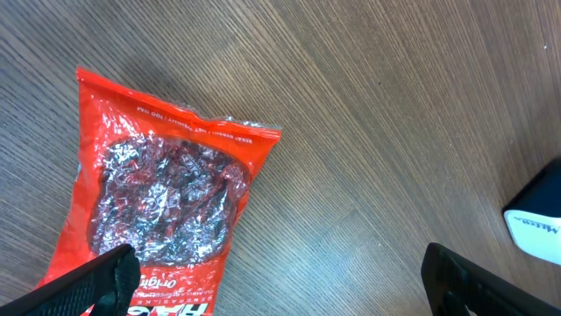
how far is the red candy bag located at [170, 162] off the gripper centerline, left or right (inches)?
Left by 2.3 in
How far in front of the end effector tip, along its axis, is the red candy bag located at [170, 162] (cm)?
6.6 cm
